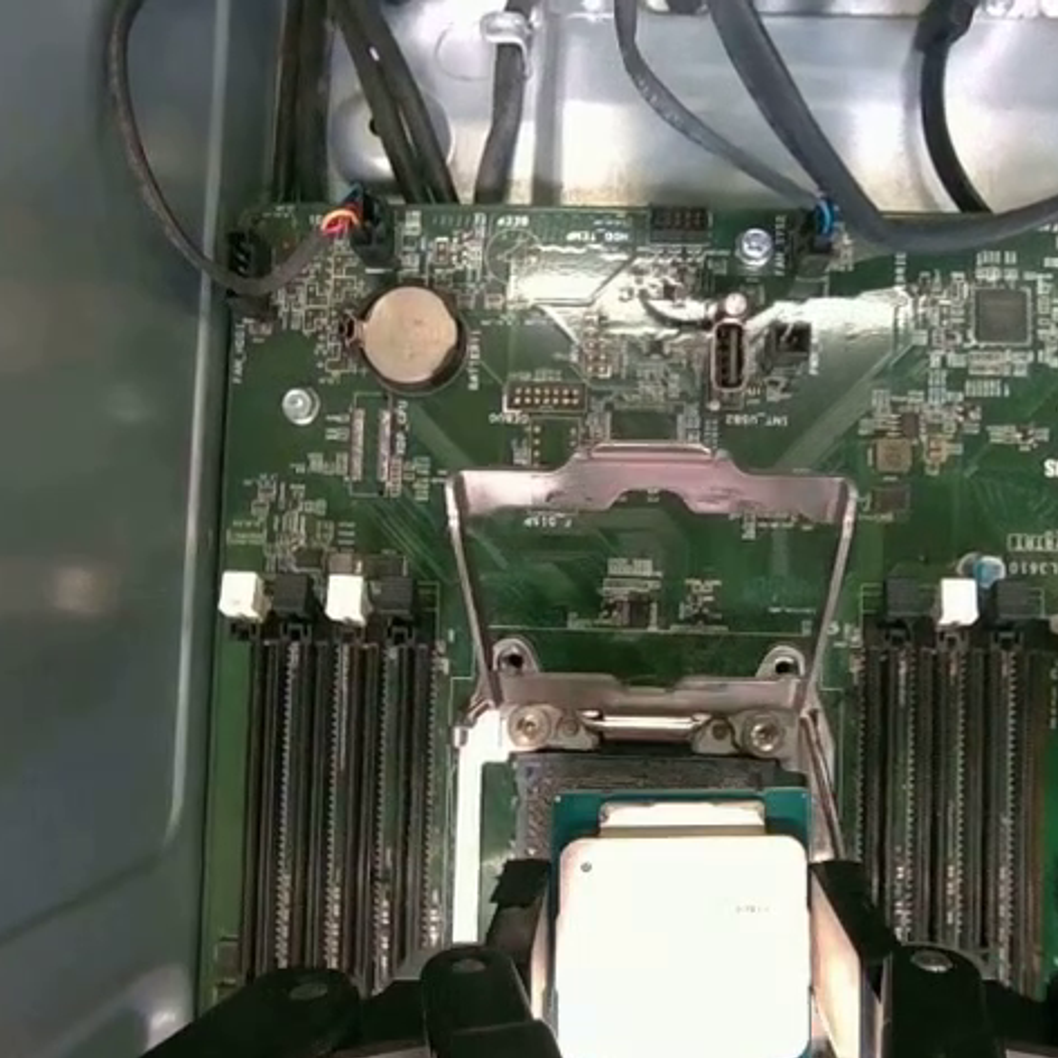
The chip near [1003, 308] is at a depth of 0.18 meters.
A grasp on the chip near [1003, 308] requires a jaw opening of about 0.01 meters.
